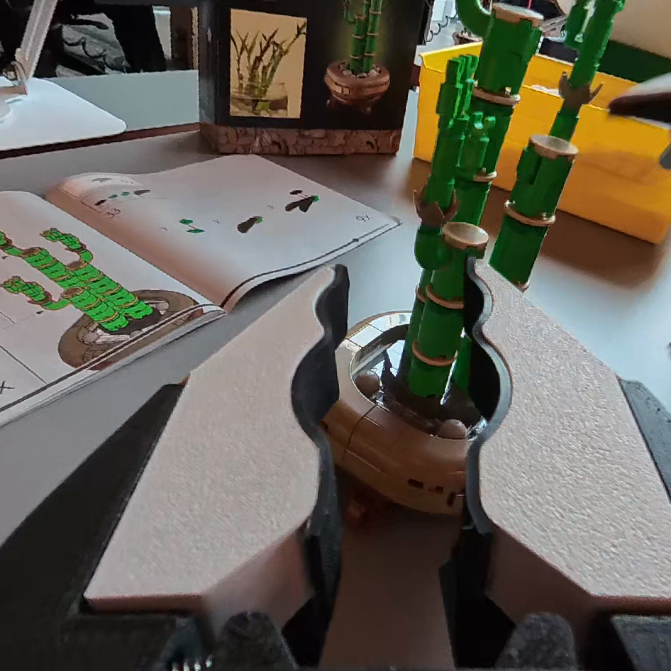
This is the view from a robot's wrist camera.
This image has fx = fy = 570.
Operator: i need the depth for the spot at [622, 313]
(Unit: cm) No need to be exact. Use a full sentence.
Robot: In this image, the depth of the spot at [622, 313] is roughly 40 cm.
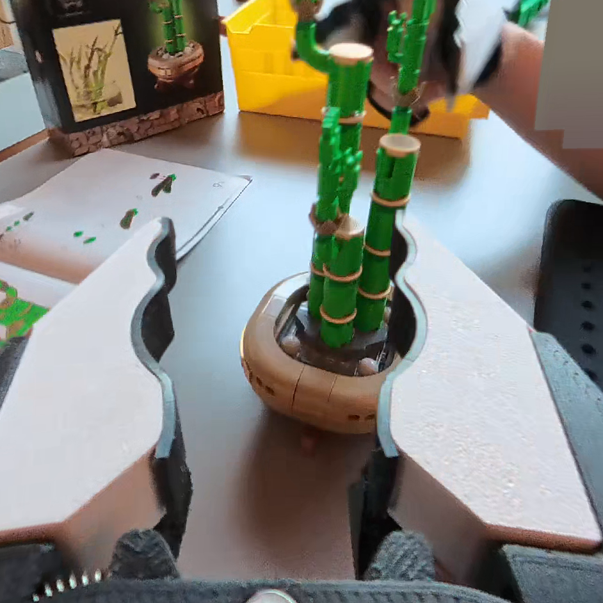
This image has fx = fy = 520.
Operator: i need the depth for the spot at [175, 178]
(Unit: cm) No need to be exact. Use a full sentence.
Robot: In this image, the depth of the spot at [175, 178] is roughly 48 cm.
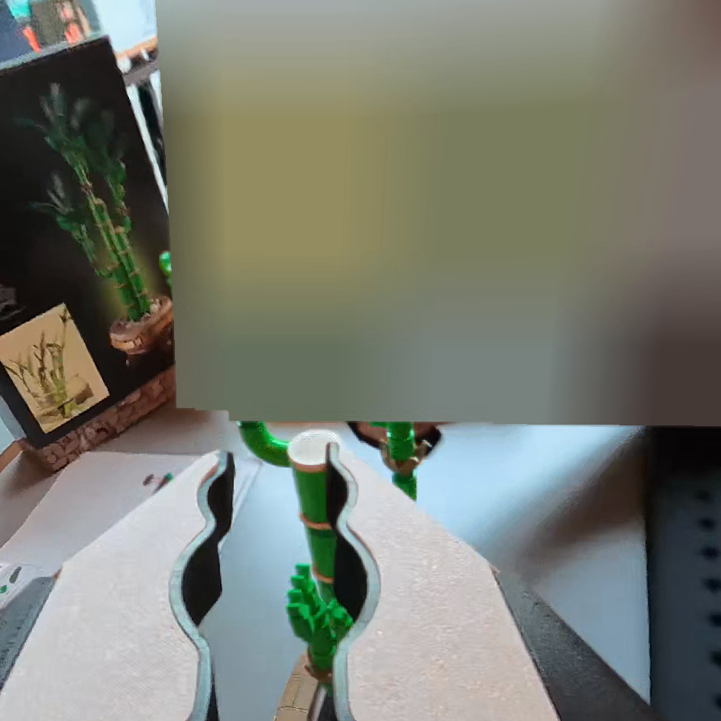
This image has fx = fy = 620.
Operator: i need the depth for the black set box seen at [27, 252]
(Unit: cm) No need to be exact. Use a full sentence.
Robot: In this image, the depth of the black set box seen at [27, 252] is roughly 44 cm.
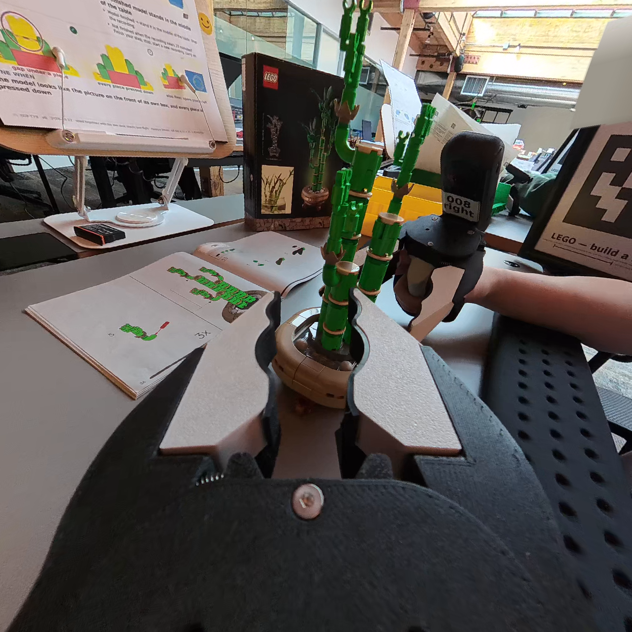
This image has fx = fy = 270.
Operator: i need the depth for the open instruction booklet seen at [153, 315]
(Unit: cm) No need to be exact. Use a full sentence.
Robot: In this image, the depth of the open instruction booklet seen at [153, 315] is roughly 29 cm.
